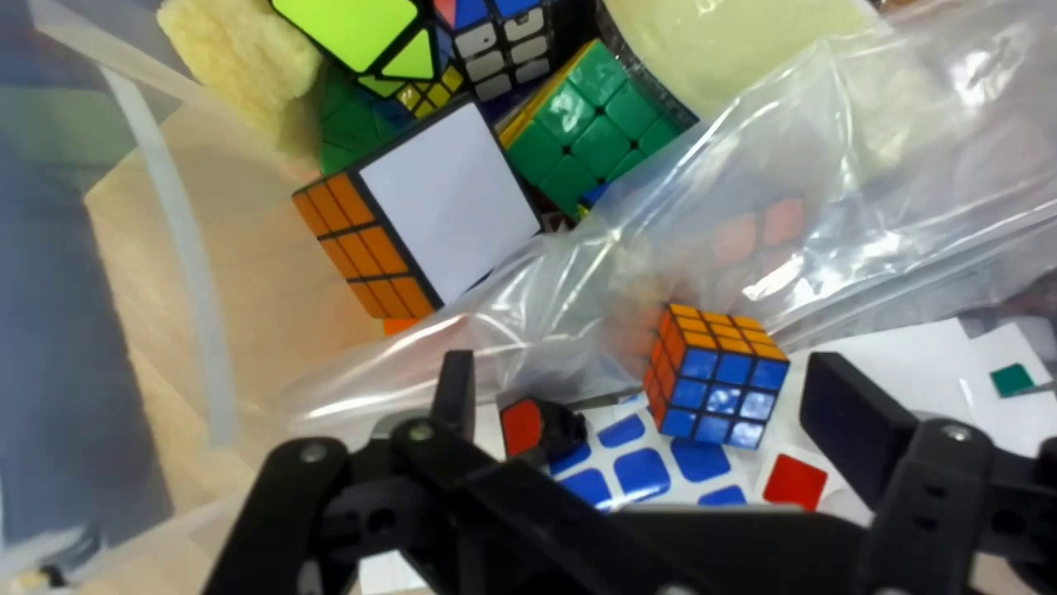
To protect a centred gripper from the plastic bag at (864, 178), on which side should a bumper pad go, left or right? right
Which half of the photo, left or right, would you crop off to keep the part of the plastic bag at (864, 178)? left
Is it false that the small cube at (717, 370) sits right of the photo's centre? no
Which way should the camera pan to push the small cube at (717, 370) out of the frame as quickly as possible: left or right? left
